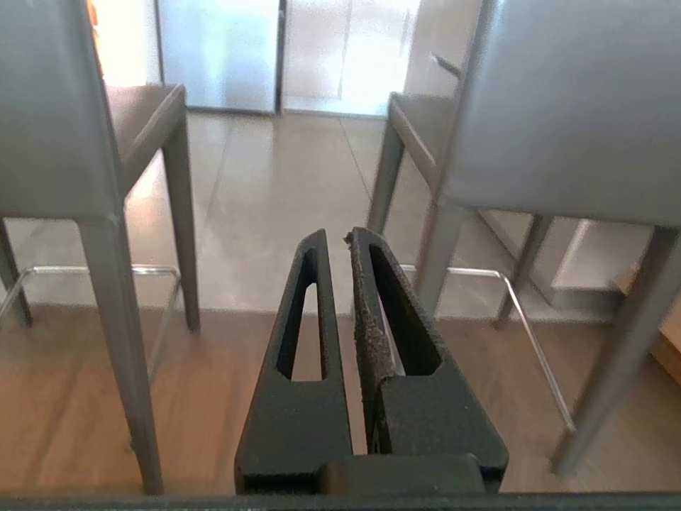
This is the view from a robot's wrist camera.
Query: Please determine whether pixel <179, 48> is closer to the camera than pixel <567, 469>. Answer yes or no.
Result: No.
Query: How far back from the lens is pixel <222, 157> (inches)? Number only.
Result: 76.3
Query: From the camera, how far is pixel <27, 385> (inches)? Number only.
Result: 34.1
